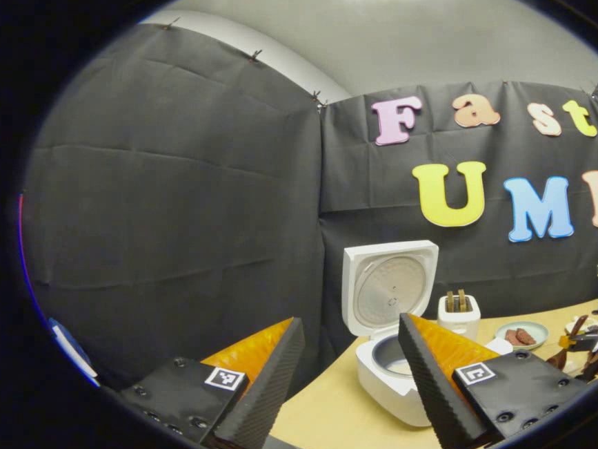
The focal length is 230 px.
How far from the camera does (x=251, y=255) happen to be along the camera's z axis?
3.115 feet

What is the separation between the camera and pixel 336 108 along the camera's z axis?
1411 millimetres

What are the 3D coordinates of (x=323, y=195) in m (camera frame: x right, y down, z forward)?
(0.147, -0.208, 1.355)

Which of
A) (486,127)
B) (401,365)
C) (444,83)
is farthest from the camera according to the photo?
(444,83)

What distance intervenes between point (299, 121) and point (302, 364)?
170.9cm

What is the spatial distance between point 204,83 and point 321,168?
0.955 metres

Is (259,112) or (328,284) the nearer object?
(259,112)

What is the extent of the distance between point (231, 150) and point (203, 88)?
0.381 m

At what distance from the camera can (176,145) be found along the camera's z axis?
67.7cm

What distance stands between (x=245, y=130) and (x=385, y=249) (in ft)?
2.914

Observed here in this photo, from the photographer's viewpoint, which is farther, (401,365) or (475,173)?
(475,173)

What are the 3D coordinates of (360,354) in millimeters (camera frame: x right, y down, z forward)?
(133, 366, 442)

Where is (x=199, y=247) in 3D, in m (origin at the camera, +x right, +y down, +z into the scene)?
(-0.373, 0.095, 0.758)

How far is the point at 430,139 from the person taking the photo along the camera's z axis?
3.063ft

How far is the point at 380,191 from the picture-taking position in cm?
109.6

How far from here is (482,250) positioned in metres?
0.721

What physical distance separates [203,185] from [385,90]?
1.323 m

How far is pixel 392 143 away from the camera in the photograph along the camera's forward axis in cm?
108.9

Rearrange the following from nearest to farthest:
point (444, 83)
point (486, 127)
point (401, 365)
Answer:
point (401, 365), point (486, 127), point (444, 83)

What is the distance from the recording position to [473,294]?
723 mm

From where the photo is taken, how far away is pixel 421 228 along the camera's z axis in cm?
92.6

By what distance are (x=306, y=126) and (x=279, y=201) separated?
68.0 cm

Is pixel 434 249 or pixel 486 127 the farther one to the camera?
pixel 486 127
